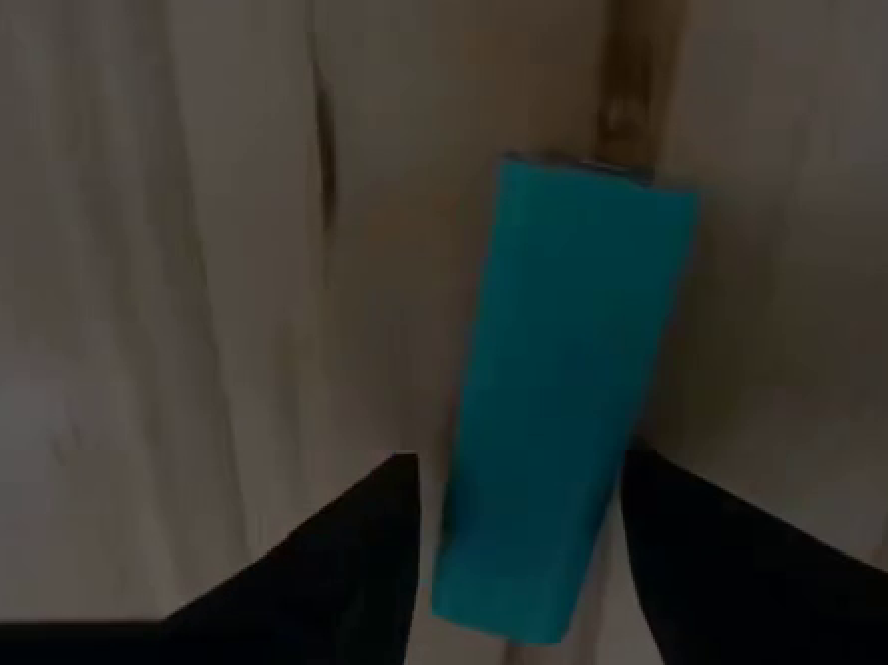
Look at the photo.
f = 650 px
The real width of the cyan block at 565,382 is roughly two centimetres.
